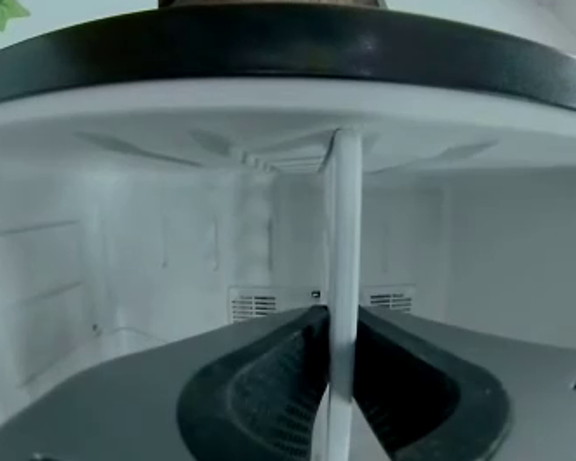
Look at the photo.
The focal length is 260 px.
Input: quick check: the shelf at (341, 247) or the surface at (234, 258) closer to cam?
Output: the shelf at (341, 247)
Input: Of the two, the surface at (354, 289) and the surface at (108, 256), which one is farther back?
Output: the surface at (108, 256)
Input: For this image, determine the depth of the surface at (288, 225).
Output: 26.5 cm
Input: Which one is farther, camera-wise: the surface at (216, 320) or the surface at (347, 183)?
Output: the surface at (216, 320)
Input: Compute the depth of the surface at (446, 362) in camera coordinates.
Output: 6.2 cm
